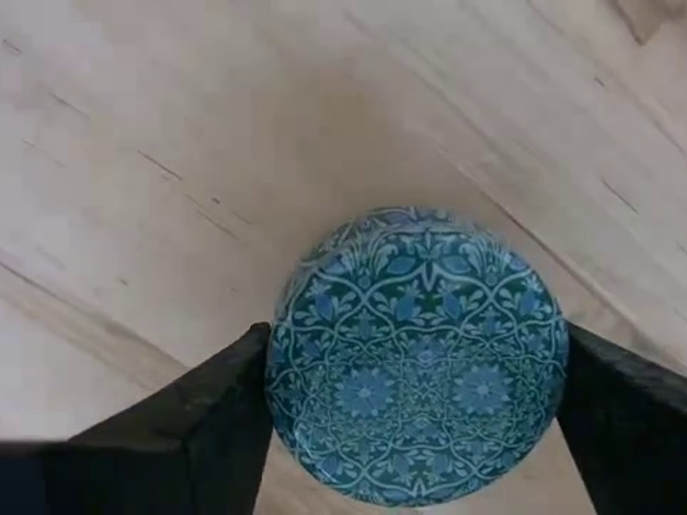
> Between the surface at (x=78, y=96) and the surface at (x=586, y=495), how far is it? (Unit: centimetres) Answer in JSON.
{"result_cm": 18.5}
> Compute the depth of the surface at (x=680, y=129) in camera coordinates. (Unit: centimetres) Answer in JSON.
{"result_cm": 11.4}
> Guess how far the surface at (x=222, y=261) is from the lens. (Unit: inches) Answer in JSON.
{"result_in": 4.7}
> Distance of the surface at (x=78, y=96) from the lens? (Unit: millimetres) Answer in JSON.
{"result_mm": 106}
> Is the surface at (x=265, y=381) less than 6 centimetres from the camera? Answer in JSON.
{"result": false}
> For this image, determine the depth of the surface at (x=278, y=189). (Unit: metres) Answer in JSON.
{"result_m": 0.114}
